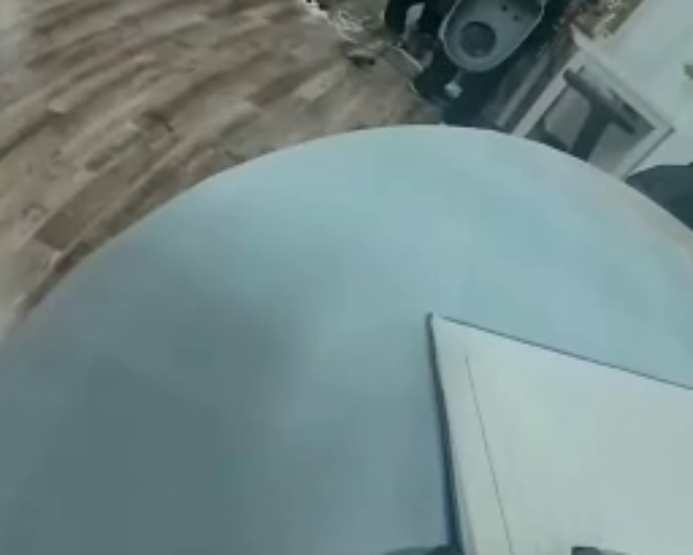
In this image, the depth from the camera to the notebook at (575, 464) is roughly 13.2 centimeters.
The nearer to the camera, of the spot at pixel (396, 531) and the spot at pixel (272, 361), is the spot at pixel (396, 531).
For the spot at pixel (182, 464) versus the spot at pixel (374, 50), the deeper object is the spot at pixel (374, 50).
